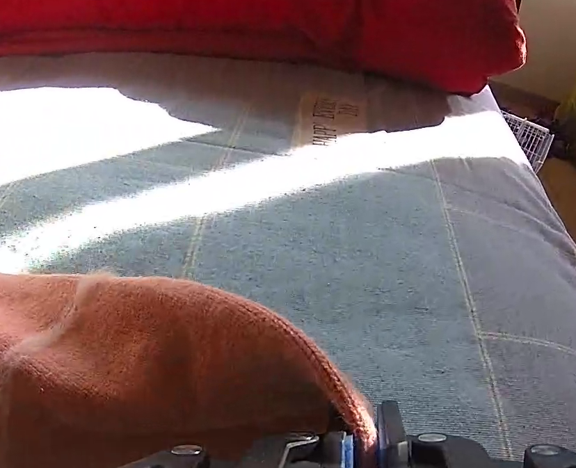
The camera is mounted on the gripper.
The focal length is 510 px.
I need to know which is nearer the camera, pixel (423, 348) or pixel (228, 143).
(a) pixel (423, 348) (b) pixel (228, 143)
a
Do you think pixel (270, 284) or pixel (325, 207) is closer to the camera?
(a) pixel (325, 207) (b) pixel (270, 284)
b
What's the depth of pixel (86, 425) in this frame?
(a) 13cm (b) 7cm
a
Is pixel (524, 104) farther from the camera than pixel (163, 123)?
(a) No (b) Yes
b
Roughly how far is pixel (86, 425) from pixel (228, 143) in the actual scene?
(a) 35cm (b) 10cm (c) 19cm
a
